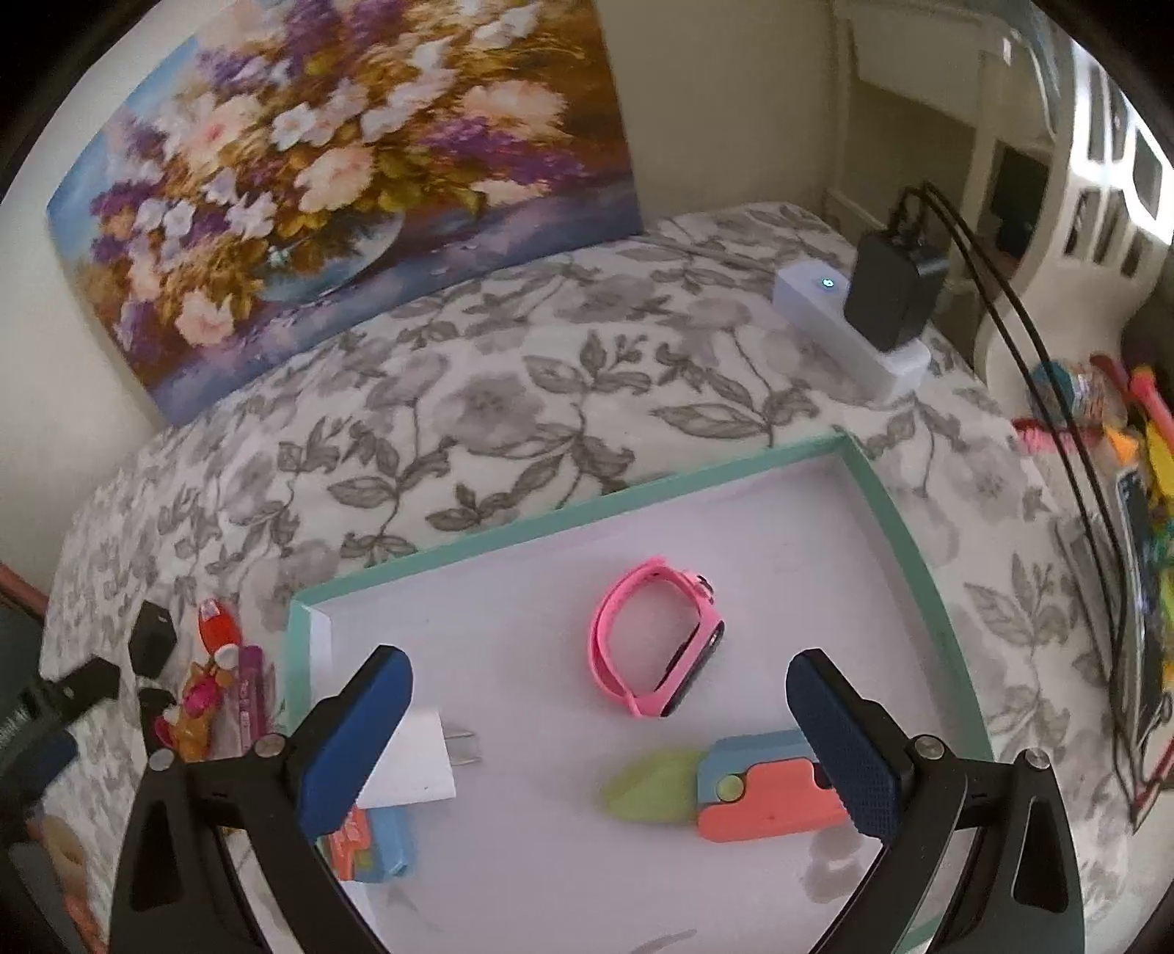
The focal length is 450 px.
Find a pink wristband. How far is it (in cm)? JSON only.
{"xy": [687, 664], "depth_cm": 16.1}
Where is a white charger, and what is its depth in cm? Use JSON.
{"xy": [808, 289], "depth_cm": 24.6}
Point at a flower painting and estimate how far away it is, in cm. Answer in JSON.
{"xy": [275, 246], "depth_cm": 27.7}
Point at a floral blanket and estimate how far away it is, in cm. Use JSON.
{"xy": [507, 395], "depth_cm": 27.4}
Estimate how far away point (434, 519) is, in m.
0.24
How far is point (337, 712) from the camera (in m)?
0.07
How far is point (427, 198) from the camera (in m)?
0.29
